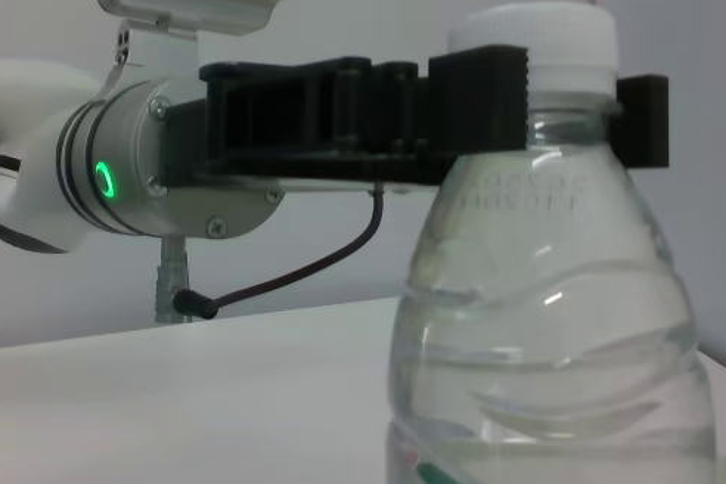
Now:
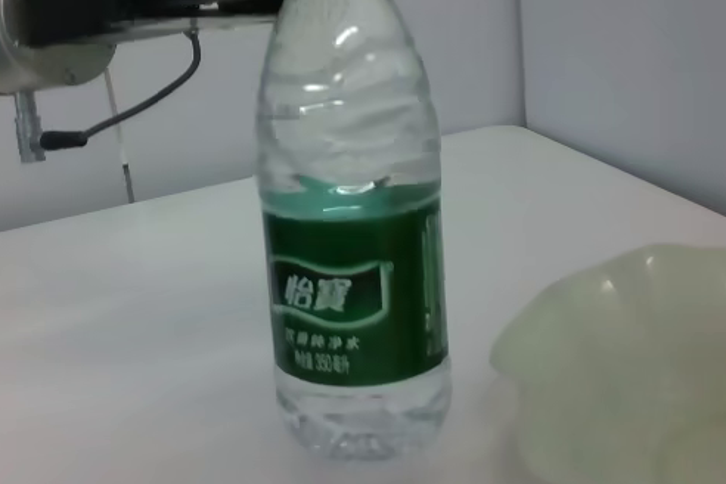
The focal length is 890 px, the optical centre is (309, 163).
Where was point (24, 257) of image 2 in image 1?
[92, 362]
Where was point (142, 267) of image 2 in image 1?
[206, 388]
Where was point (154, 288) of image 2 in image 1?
[216, 413]
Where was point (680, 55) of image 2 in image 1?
out of view
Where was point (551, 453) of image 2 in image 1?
out of view
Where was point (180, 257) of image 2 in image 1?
[244, 381]
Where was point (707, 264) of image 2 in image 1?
out of view
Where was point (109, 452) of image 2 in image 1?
out of view
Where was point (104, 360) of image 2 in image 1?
out of view
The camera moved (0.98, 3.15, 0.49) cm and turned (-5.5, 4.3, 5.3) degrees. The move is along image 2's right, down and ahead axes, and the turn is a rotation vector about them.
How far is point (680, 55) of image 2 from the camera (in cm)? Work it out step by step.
In image 1: out of view, so can't triangulate
Depth ≈ 62.6 cm
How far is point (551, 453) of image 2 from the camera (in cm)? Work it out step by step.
In image 1: out of view, so can't triangulate
Depth ≈ 32.9 cm
